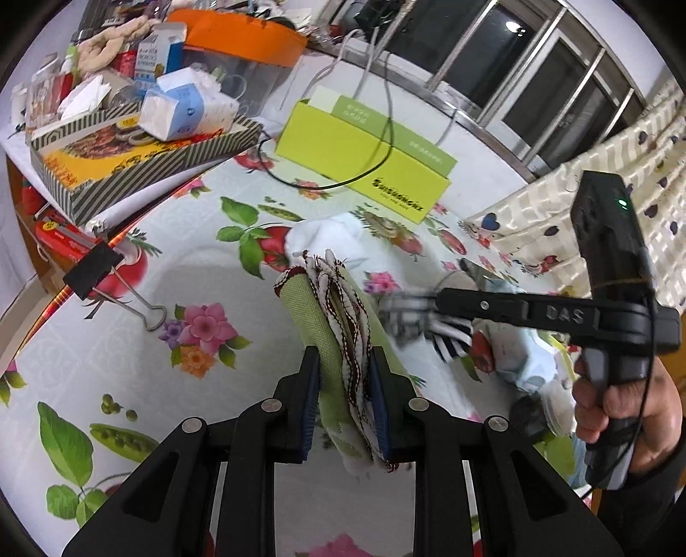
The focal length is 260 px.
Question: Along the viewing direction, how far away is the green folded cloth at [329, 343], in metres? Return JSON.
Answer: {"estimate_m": 0.113}

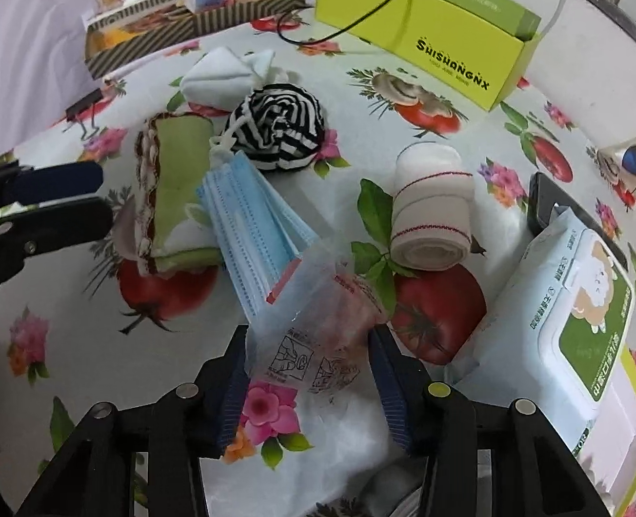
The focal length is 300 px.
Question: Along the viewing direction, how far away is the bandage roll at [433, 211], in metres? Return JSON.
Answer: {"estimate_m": 0.143}

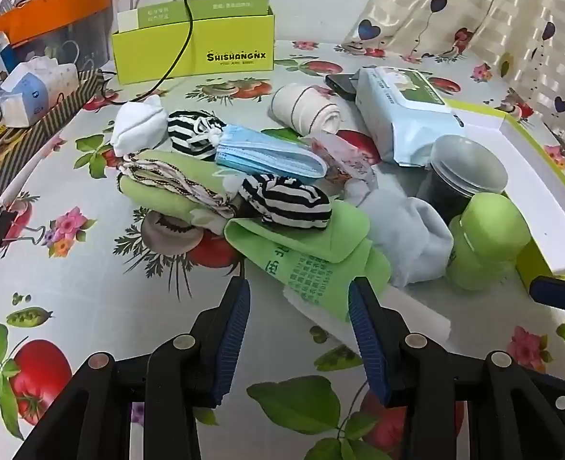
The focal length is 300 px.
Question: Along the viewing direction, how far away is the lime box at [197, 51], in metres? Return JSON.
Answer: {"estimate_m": 0.390}

